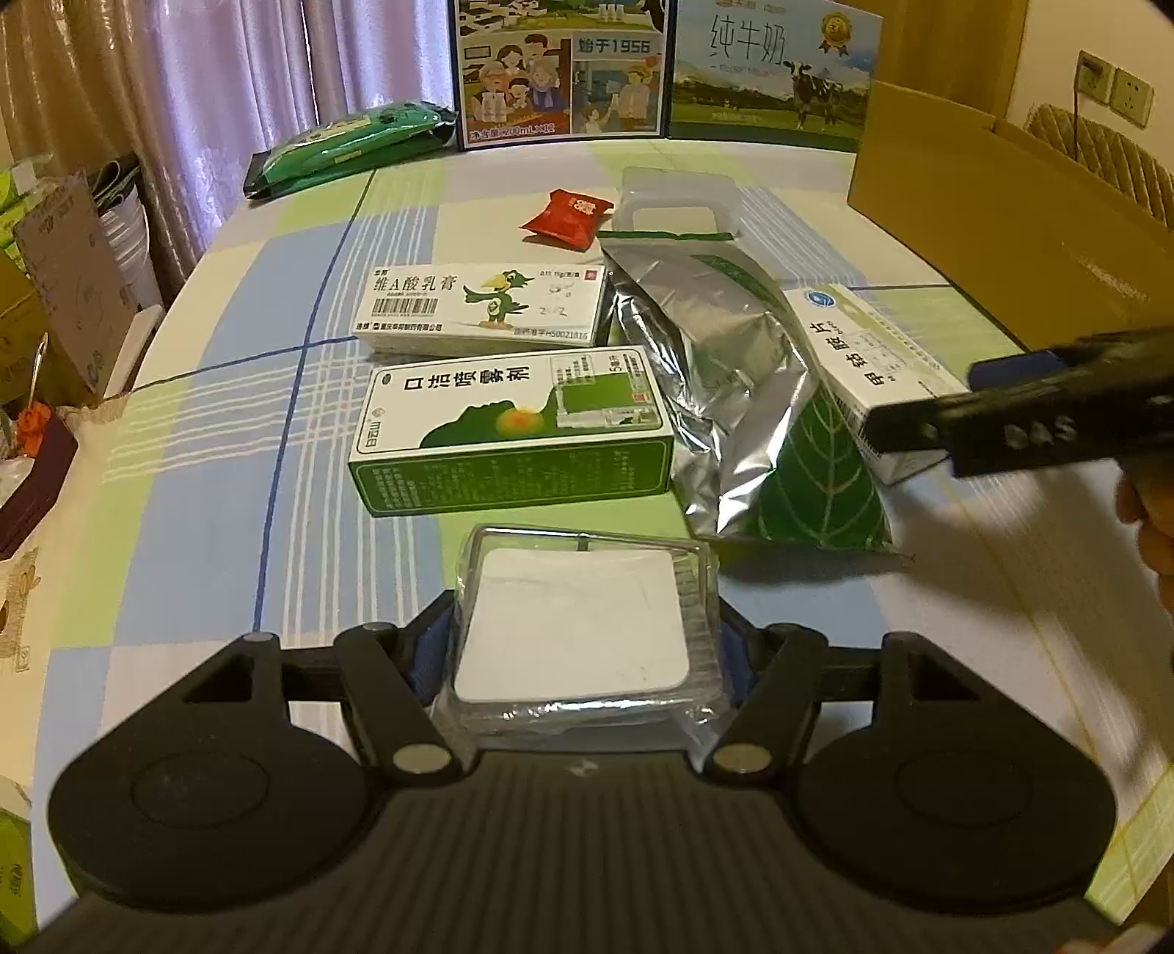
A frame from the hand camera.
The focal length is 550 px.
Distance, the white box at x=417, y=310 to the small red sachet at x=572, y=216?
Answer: The white box at x=417, y=310 and the small red sachet at x=572, y=216 are 5.9 inches apart.
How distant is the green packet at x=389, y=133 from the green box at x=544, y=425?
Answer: A straight line from the green box at x=544, y=425 to the green packet at x=389, y=133 would be 17.0 inches long.
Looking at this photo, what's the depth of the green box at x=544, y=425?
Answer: The depth of the green box at x=544, y=425 is 7.4 inches.
